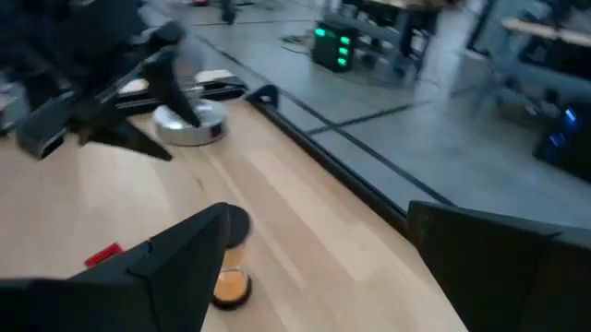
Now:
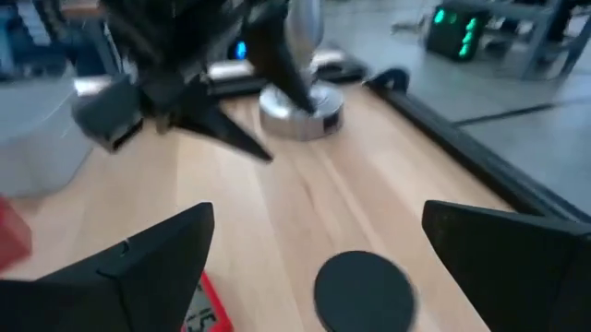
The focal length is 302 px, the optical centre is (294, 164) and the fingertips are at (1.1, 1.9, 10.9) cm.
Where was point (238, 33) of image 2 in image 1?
[140, 70]
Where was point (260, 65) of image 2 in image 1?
[155, 95]
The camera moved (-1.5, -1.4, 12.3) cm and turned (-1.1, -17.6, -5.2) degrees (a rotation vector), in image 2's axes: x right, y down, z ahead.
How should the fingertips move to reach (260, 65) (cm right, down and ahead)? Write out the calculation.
In image 1: (155, 95)
Lens distortion: small
Corrected for the turn = (155, 95) rotated by (1.1, 17.6, 5.2) degrees = (262, 87)
Parallax in y = 87 - 65 = 22 px
Pixels from centre = 87 - 164 = -77 px
Depth = (focal length · move down - pixels from centre · move ahead) / parallax = (302 · (-1.4) - (-77) · 12.3) / 22 = (-422.8 - (-947.1)) / 22 = 524.3 / 22 = 23.8 cm
Right of the camera = (x - centre x) · depth / focal length = (260 - 294) · 23.8 / 302 = -2.7 cm
Down from the camera = (y - centre y) · depth / focal length = (65 - 164) · 23.8 / 302 = -7.8 cm
From the fingertips = (right, down, depth) - fingertips = (-2.7, -7.8, 23.8) - (1.1, 1.9, 10.9) = (-3.8, -9.7, 12.9) cm
If I closed now, would that point be between the fingertips? no
